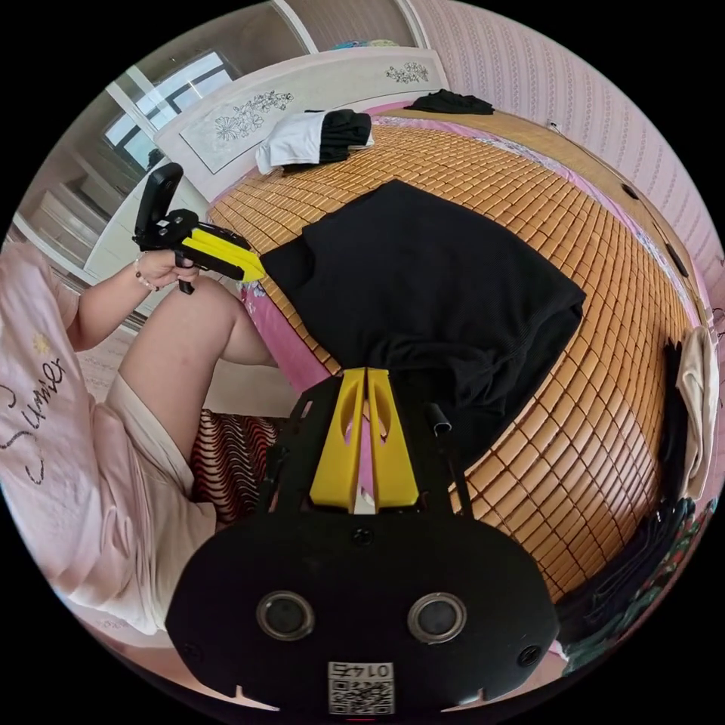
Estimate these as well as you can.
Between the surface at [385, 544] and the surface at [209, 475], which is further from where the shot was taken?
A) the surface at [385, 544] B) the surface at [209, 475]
B
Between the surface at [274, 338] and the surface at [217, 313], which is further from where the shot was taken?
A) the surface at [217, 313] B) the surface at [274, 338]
A
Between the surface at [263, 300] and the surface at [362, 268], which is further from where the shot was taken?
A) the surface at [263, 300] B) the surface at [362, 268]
A
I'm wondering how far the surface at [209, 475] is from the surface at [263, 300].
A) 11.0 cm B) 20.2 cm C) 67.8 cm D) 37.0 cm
D
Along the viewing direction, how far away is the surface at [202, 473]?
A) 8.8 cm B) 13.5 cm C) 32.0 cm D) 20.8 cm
C
